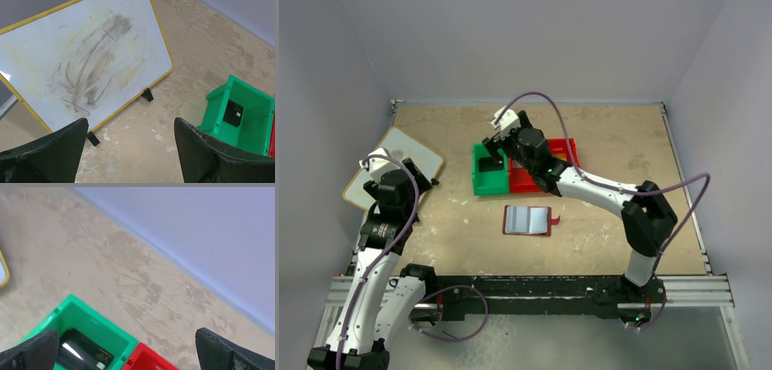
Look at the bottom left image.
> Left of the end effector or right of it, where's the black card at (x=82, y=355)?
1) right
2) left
2
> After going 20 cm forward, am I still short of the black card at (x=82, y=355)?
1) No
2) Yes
1
